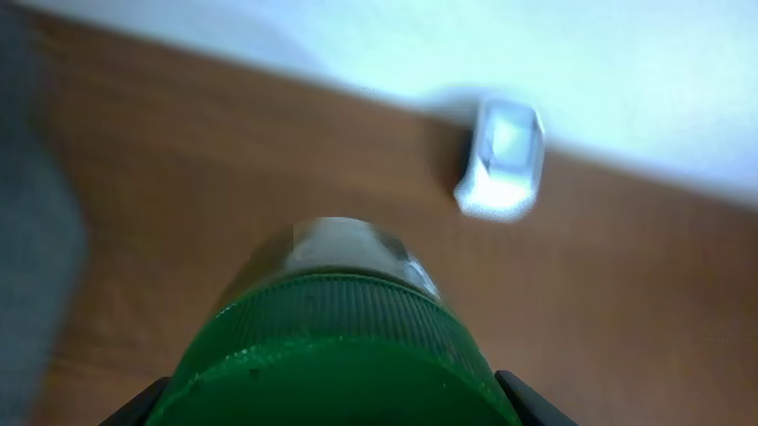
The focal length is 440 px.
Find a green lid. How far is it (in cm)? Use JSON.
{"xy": [334, 392], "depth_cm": 6.9}
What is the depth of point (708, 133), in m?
0.60
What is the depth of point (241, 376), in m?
0.07
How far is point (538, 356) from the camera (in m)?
0.57
